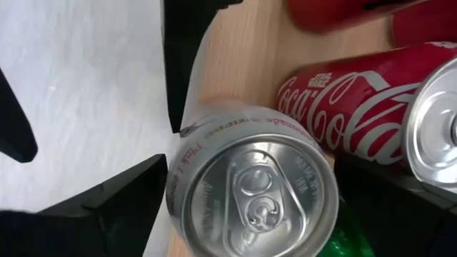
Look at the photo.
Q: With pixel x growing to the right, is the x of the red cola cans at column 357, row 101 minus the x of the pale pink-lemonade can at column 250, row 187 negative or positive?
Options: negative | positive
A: positive
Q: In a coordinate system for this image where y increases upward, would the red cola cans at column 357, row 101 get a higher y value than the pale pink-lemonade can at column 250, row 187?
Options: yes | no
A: yes
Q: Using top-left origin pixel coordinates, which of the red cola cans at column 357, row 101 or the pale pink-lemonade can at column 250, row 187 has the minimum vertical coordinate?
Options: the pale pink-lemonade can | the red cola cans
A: the red cola cans
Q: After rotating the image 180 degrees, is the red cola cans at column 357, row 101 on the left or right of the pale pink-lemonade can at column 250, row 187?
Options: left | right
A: left
